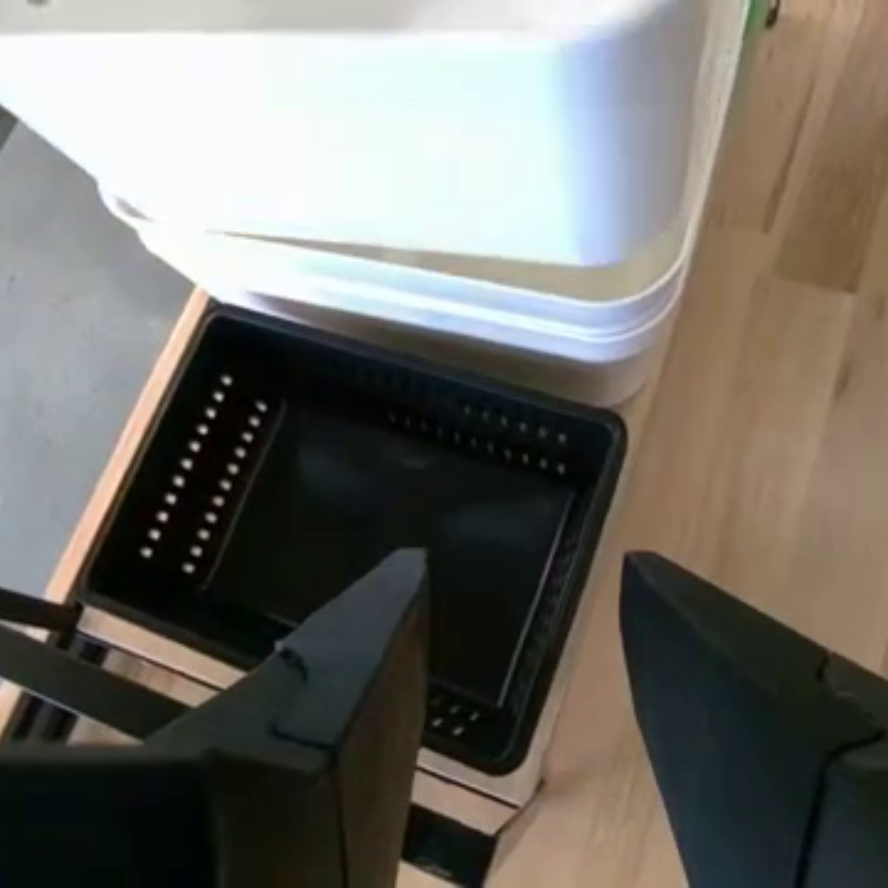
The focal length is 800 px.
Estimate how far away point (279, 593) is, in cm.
31.9
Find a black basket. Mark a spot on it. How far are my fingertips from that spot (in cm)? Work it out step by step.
Where the fingertips would meet: at (541, 591), depth ~ 11.0 cm
Black basket: at (331, 455), depth ~ 33.1 cm
Ahead = object depth - fingertip depth = 33.1 - 11.0 = 22.1 cm
Right of the fingertips ~ -6.6 cm
Down from the fingertips ~ -1.8 cm
Straight-line distance = sqrt(ahead**2 + right**2 + down**2) = sqrt(22.1**2 + (-6.6)**2 + (-1.8)**2) = 23.1 cm
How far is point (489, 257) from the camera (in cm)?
23.4
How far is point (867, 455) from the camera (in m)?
0.337
